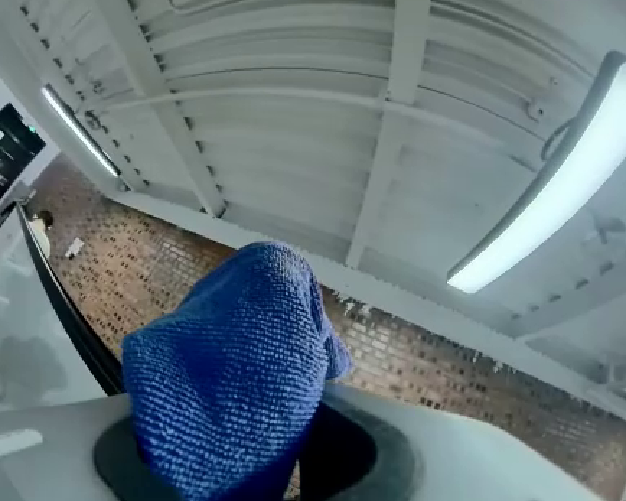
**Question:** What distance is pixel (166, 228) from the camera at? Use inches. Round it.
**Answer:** Depth: 79 inches.

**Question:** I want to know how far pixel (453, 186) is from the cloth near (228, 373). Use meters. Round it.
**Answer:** My estimate is 1.37 meters.

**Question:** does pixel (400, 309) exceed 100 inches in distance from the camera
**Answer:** No

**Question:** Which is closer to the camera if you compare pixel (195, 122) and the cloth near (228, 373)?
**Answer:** It's the cloth near (228, 373).

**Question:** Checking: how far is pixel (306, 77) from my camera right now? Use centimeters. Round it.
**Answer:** Looks like 93 centimeters.

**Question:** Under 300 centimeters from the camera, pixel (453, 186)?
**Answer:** Yes

